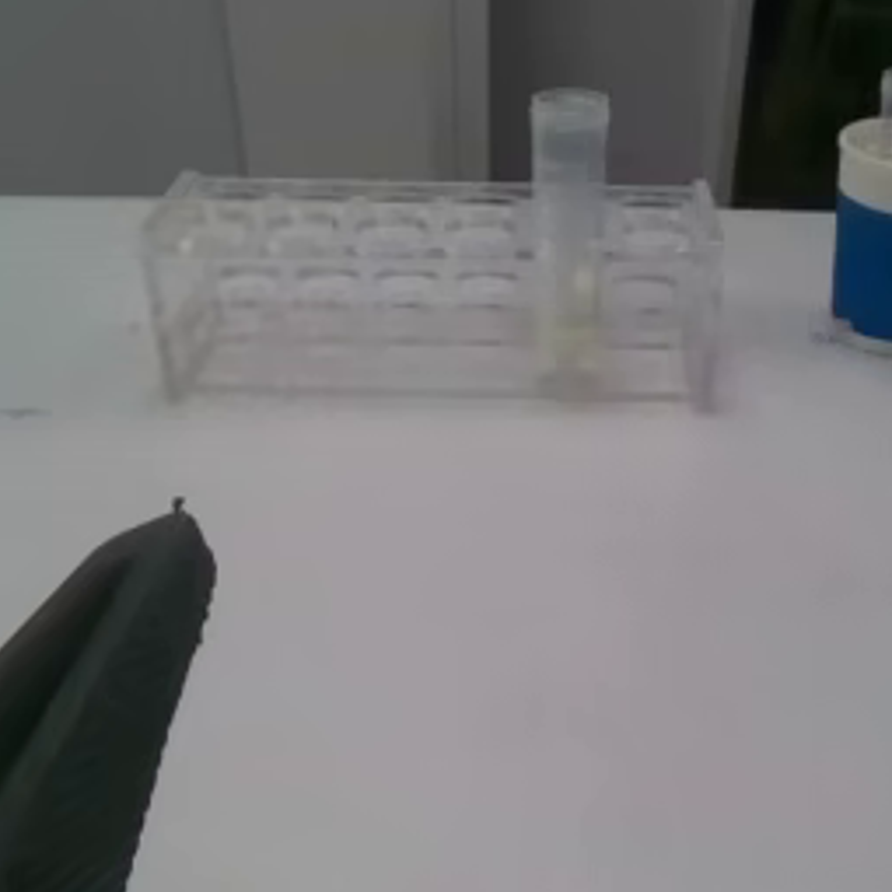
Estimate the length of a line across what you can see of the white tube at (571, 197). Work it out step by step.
Physical span ~ 12.4 cm
Opposite edges: (571, 89), (571, 397)
Span in pixels = 397 - 89 = 308 px
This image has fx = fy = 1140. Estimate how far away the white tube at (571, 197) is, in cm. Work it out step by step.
Distance = focal length * physical span / span in pixels = 1140 * 12.4 / 308 = 45.9 cm
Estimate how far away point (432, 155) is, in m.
1.12
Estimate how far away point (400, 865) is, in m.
0.30
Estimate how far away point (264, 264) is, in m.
0.50
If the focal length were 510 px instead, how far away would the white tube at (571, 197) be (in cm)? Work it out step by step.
Distance = focal length * physical span / span in pixels = 510 * 12.4 / 308 = 20.5 cm
